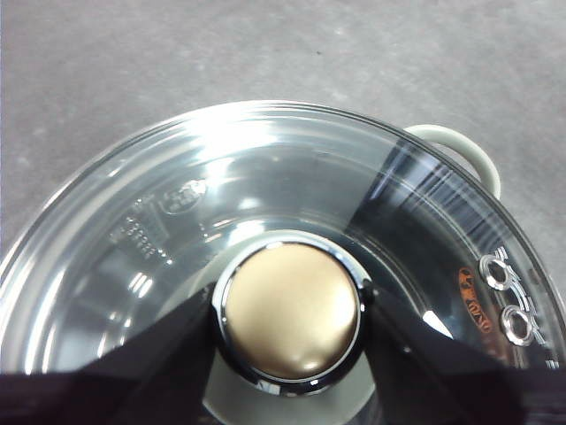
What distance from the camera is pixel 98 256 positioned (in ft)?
0.56

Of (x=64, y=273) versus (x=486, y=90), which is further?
(x=486, y=90)

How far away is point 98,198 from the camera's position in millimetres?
169

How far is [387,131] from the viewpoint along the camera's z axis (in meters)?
0.19

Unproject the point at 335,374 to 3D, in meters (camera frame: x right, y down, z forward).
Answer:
(0.012, 0.042, 0.105)

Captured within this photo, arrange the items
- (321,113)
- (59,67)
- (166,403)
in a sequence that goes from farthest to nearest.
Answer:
(59,67), (321,113), (166,403)

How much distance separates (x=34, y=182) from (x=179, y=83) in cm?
15.9

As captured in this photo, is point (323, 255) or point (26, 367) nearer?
point (323, 255)

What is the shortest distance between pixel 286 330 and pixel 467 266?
0.353 feet

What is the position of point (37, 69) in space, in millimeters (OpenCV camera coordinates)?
(-249, -142, 398)

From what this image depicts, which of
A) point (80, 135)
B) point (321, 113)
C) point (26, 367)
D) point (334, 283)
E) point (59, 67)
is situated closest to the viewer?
point (334, 283)

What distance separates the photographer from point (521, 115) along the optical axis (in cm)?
41.0

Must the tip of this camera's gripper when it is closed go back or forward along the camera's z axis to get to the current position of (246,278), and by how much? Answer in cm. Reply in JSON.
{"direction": "back", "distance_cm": 2.1}

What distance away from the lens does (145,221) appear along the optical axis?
180 millimetres

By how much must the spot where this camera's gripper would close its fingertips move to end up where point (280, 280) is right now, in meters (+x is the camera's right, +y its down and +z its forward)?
(-0.002, -0.008, -0.021)

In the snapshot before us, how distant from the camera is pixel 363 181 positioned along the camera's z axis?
19.1cm

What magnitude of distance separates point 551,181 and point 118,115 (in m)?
0.41

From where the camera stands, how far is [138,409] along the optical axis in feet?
0.26

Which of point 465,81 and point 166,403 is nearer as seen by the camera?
point 166,403

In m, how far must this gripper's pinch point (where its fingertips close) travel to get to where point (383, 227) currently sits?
0.08

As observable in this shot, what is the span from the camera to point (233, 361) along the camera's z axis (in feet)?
0.35

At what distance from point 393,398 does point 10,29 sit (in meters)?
0.51

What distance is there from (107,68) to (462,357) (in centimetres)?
42.2

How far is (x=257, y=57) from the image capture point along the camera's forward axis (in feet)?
1.38

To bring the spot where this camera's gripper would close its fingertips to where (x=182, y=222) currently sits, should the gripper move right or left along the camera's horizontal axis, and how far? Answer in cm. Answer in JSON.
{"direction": "left", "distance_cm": 5.0}

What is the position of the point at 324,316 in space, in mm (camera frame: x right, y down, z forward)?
(9, 28, 108)

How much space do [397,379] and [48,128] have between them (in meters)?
0.38
